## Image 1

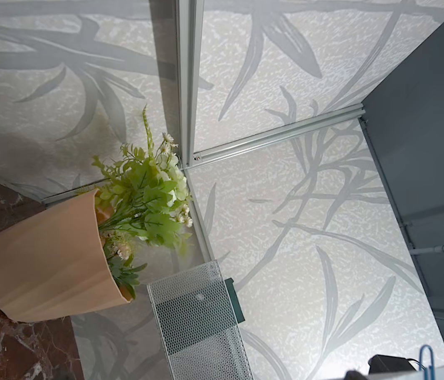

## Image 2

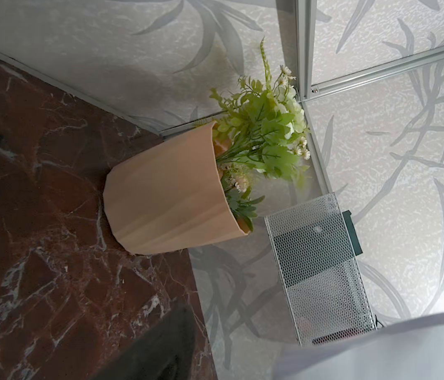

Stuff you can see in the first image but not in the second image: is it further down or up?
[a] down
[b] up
[b]
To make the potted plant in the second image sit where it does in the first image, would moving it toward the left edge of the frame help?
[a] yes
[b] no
[a]
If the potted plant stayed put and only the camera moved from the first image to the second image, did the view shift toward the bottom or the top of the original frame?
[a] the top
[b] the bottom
[b]
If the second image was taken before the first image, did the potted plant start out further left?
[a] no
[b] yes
[a]
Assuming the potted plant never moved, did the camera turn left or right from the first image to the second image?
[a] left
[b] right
[a]
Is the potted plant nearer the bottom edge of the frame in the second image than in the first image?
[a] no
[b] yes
[a]
